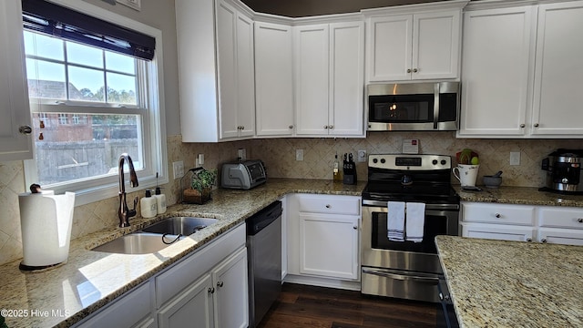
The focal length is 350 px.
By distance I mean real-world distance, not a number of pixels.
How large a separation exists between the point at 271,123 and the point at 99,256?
2.00 meters

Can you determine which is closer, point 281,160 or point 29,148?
point 29,148

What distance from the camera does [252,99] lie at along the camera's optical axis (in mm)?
3129

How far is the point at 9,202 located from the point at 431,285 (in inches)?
111

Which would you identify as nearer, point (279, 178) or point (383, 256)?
point (383, 256)

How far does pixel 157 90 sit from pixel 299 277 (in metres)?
2.03

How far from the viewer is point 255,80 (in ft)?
10.3

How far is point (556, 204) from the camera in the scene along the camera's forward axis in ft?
8.52

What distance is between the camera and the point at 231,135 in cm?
279

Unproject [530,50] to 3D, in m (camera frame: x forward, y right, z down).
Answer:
(2.81, 1.90, -0.90)

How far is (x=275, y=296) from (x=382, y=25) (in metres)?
2.41

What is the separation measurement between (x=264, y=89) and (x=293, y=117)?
1.29ft

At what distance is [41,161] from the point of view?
1676 mm

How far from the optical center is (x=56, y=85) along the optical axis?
5.73ft

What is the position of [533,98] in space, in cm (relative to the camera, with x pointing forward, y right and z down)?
(284, 194, -52)

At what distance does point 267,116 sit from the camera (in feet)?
10.7

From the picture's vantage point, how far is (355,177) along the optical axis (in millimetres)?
3385

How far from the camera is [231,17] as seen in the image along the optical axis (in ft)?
9.05

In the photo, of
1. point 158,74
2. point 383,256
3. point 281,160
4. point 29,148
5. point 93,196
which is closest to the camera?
point 29,148

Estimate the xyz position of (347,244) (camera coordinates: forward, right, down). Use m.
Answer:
(3.07, 0.48, 0.70)

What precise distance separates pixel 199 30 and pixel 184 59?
0.78 ft

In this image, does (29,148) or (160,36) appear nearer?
(29,148)

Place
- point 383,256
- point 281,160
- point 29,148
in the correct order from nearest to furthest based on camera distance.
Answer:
1. point 29,148
2. point 383,256
3. point 281,160
